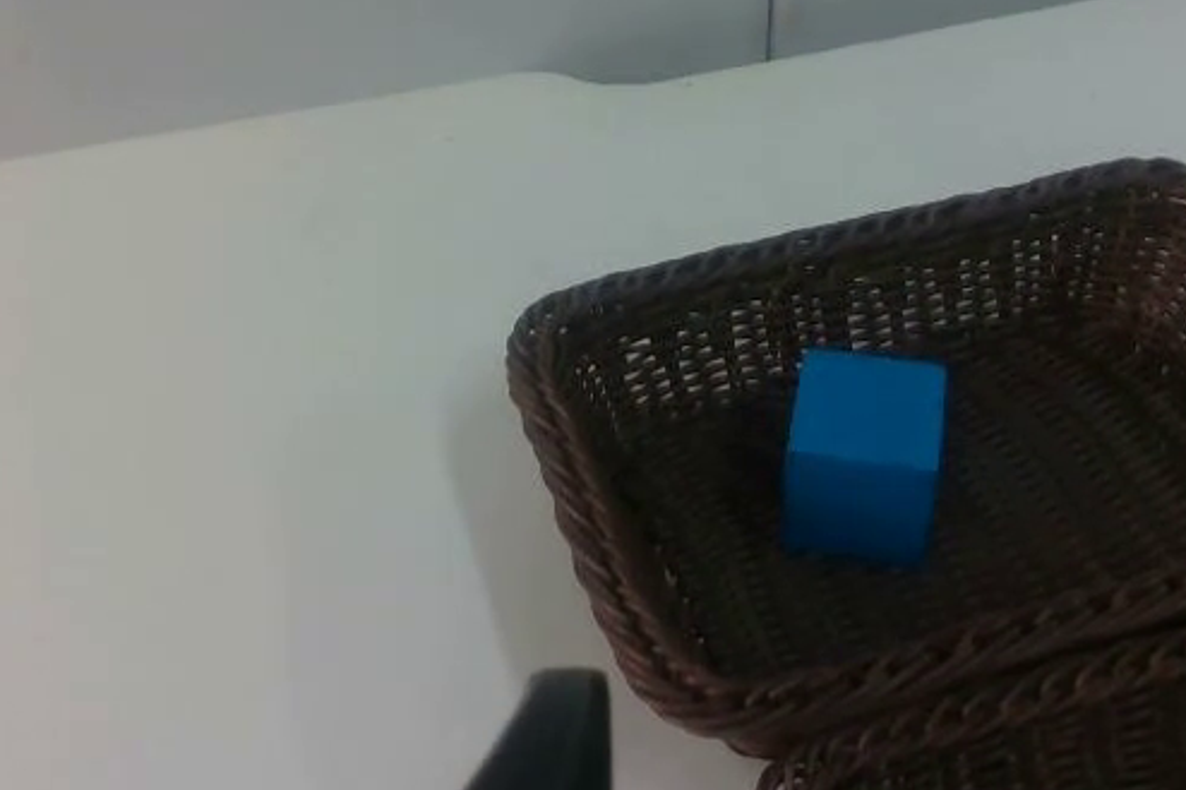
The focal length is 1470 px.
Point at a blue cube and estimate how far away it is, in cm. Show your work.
Pixel: (867, 426)
Endpoints: (849, 555), (877, 355)
Size in the image = sqrt((877 - 849)^2 + (555 - 355)^2) = 202 px
Actual size: about 6.9 cm
Distance from the camera = focal length * actual size / size in the image = 1470 * 6.9 / 202 = 50.2 cm
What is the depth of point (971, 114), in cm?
72.1
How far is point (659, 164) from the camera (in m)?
0.692
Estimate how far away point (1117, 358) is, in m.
0.578
